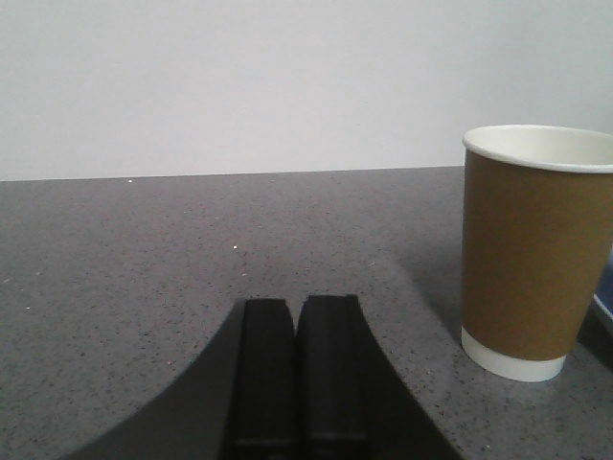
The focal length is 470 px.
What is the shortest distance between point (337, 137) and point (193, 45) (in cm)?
21.6

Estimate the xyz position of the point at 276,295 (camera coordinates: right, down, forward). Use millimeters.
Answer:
(-14, 64, 355)

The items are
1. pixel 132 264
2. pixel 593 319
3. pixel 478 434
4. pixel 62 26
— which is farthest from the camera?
pixel 62 26

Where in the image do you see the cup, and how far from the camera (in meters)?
(533,251), 0.236 meters

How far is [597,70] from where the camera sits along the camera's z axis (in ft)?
2.10

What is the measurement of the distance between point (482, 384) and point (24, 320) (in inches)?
11.48

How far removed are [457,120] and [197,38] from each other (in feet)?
1.17

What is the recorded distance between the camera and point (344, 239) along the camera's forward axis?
17.54 inches

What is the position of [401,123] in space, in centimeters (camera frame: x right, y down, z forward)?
(14.4, -11.7, 64.1)

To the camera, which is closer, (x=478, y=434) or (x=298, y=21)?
(x=478, y=434)

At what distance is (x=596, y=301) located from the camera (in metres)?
0.30

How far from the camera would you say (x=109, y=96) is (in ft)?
1.93

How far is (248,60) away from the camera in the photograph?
1.934 feet

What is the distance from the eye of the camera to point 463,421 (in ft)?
0.79

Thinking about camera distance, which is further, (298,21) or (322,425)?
(298,21)

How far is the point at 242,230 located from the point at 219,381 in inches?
15.17

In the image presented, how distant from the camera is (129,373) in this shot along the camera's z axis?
269 mm

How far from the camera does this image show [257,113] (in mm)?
615
